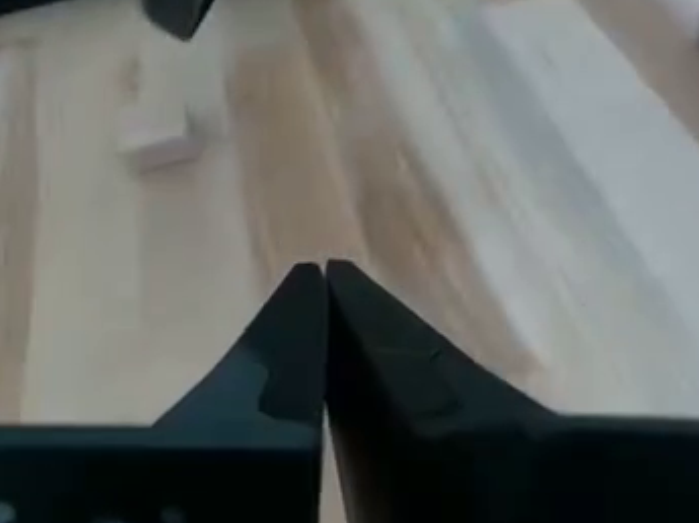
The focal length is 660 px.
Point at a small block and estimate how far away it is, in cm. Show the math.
Pixel: (159, 142)
Endpoints: (118, 136), (197, 136)
Apparent span = 197 − 118 = 79 px
True span ≈ 3.7 cm
Depth = focal length × true span ÷ apparent span = 660 × 3.7 ÷ 79 = 30.9 cm
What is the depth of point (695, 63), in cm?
27.4
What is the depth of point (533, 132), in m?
0.267
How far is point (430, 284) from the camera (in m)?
0.231
